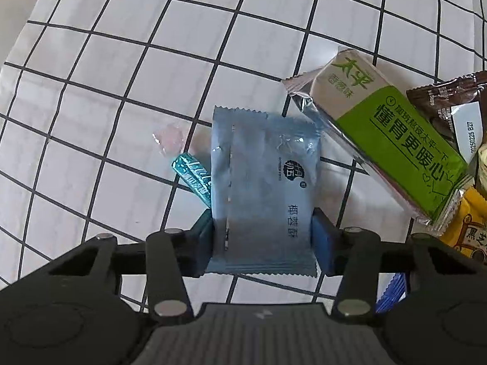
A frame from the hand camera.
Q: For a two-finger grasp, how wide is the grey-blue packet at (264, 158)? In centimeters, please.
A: 4.7
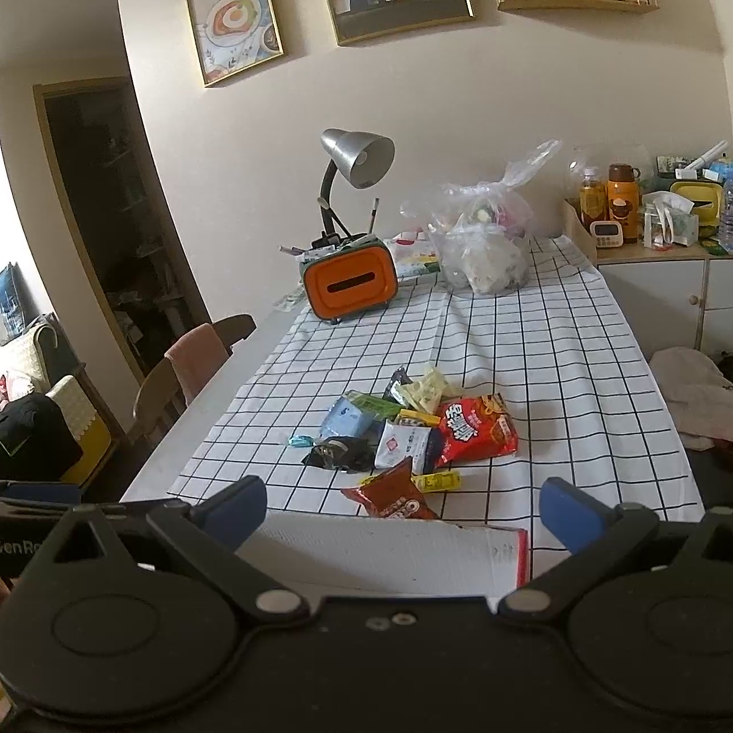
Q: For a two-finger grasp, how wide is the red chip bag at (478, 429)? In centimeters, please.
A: 8.3
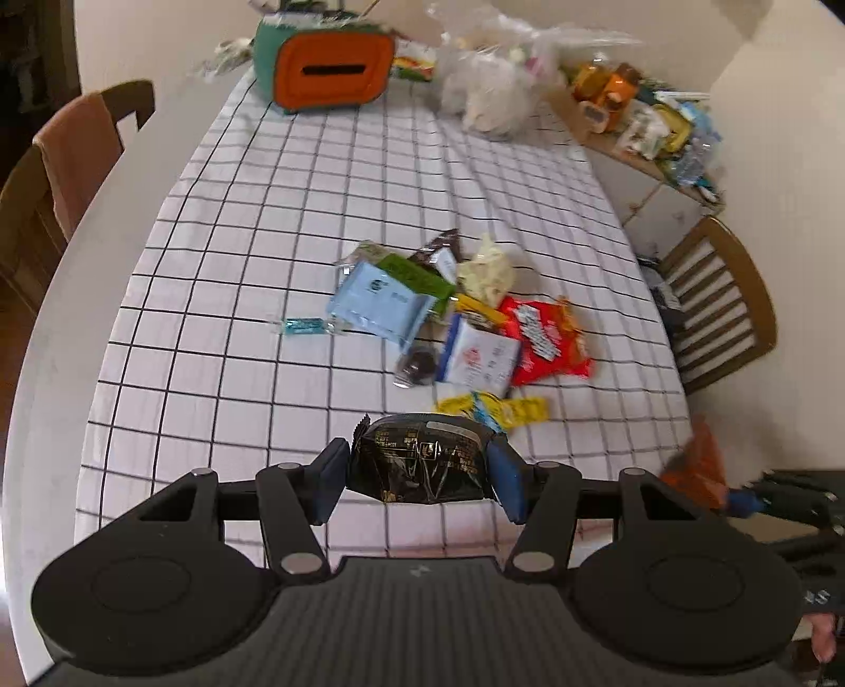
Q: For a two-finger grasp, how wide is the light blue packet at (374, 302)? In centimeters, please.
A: 5.4
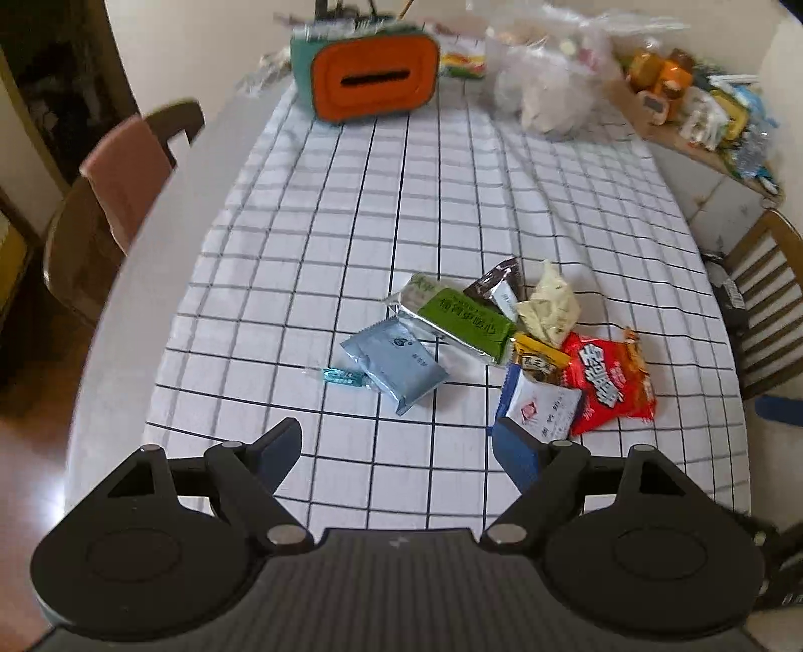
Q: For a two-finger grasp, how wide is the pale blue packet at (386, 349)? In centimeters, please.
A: 5.3
